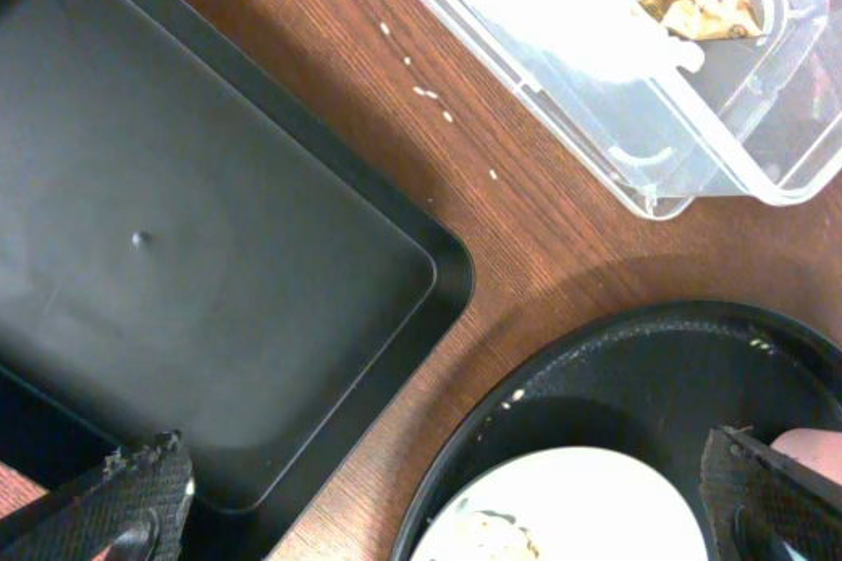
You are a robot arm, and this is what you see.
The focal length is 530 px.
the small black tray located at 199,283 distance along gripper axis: 15.3 cm
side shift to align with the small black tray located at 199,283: left: 12.1 cm
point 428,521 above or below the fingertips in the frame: below
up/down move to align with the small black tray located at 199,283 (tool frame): down: 4.5 cm
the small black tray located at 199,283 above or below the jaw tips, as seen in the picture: above
